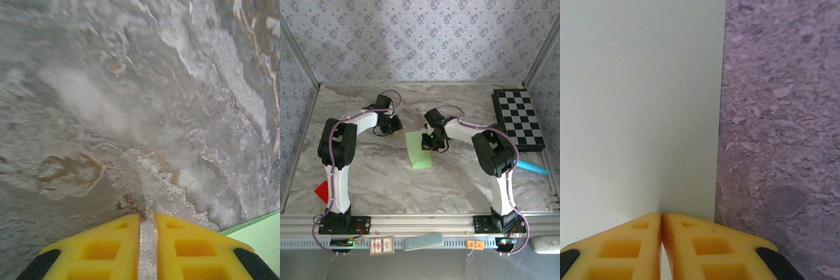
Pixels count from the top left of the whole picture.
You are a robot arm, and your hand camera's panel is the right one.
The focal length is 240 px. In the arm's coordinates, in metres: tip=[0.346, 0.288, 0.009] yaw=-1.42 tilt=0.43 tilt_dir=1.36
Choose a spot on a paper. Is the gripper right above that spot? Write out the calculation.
Paper: pixel (604, 93)
Spot straight below the gripper: (669, 222)
Gap right in the picture ~ -0.023 m
Gap up in the picture ~ 0.050 m
Picture right, in the arm's axes = (cos(yaw), sin(yaw)) = (cos(-1.42), sin(-1.42)) = (0.150, -0.989)
Picture up, in the arm's axes = (-sin(yaw), cos(yaw)) = (0.989, 0.150)
Move = gap right * picture right + gap up * picture up = -0.023 * (0.150, -0.989) + 0.050 * (0.989, 0.150) = (0.046, 0.030) m
New position = tip + move = (0.346, 0.288) + (0.046, 0.030) = (0.392, 0.318) m
Distance to move = sqrt(0.046**2 + 0.030**2) = 0.055 m
Lined up (within 0.02 m)? 0.055 >= 0.02, so no
